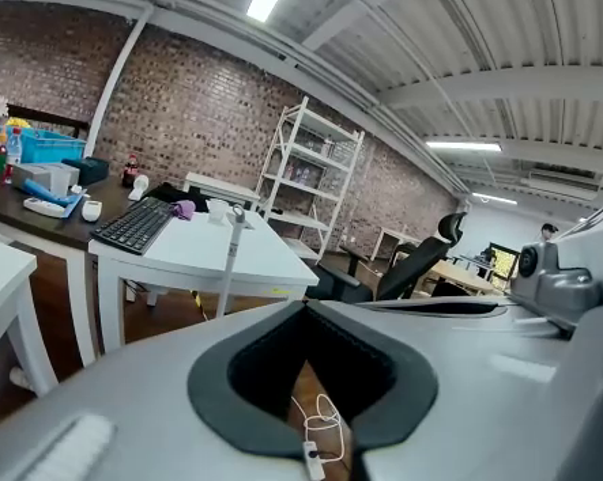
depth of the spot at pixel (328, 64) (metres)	1.90
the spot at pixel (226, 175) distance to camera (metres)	2.40
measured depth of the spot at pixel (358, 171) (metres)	3.38
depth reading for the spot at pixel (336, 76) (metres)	2.16
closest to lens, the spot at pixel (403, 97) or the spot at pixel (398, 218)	spot at pixel (403, 97)
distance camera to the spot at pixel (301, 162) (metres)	2.78
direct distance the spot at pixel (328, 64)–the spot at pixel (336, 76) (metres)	0.30
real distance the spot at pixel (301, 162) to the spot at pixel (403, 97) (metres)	1.82
